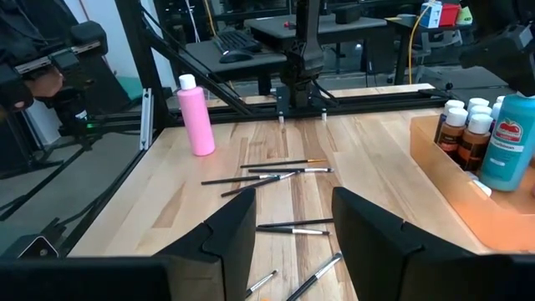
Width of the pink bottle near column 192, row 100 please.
To fit around the pink bottle near column 192, row 100, the fingers should spread 4.8 centimetres.

